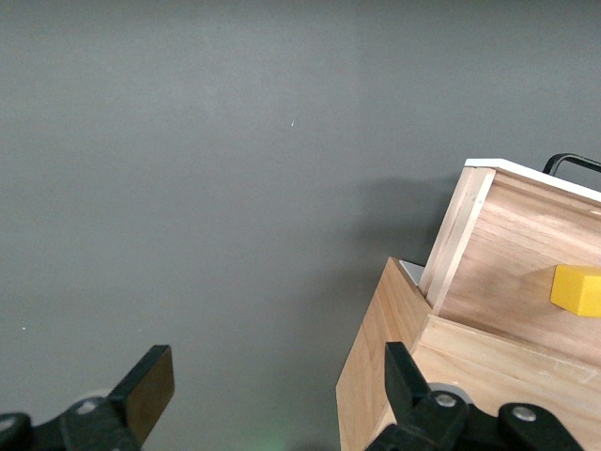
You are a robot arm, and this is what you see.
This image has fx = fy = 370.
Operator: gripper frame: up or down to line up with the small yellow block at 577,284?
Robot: Down.
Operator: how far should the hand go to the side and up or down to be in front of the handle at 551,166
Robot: Right 0.286 m, then up 0.111 m.
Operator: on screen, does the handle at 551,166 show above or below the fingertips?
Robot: Above.
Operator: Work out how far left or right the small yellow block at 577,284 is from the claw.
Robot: Right 0.331 m.
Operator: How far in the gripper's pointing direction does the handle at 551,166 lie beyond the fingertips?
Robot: 0.248 m.
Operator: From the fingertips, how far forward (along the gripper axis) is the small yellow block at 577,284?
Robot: 0.259 m.
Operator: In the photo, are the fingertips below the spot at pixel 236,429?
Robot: No.
